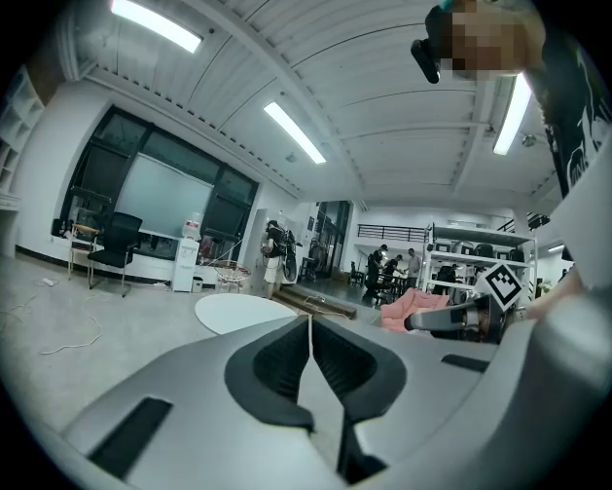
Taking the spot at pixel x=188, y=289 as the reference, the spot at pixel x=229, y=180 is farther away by 1.00 metres.
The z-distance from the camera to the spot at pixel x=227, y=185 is 2.93 metres.
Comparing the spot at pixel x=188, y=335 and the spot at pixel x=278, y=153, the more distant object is the spot at pixel x=278, y=153.
